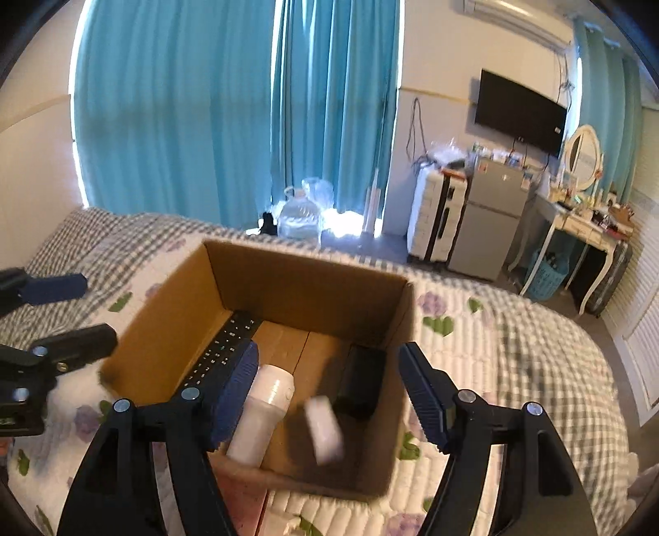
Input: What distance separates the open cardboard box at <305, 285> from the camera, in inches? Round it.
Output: Roughly 10 in.
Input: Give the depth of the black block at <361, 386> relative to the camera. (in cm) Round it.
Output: Roughly 22 cm.
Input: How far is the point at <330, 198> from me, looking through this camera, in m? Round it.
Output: Roughly 1.92 m.
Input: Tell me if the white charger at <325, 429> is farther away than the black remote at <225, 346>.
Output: No.
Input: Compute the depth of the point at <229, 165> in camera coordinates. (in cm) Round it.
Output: Roughly 140 cm.
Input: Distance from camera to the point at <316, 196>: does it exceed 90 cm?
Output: Yes.
